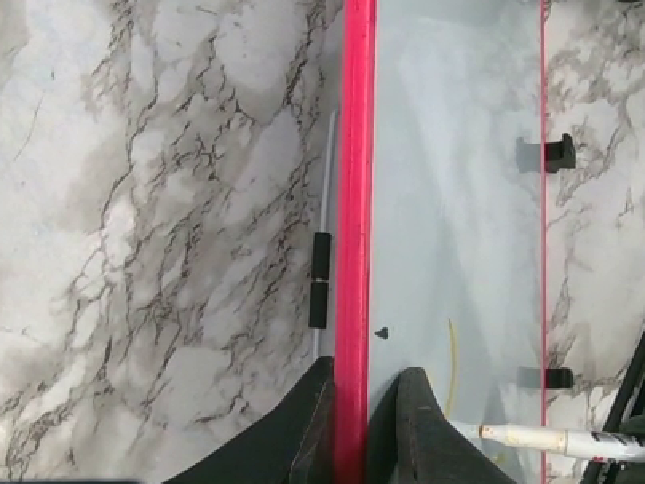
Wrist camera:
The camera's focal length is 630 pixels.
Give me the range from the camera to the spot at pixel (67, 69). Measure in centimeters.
Maybe 33.0 cm.
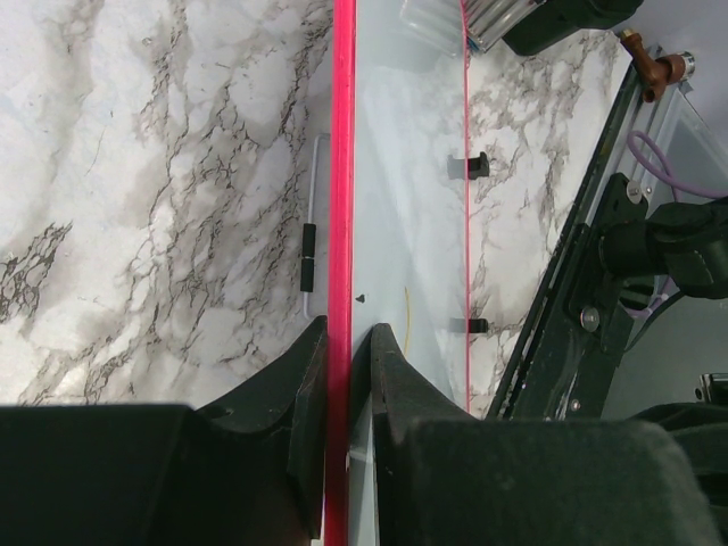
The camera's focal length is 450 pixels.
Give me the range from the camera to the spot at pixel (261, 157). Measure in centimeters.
Maybe 34.3 cm.
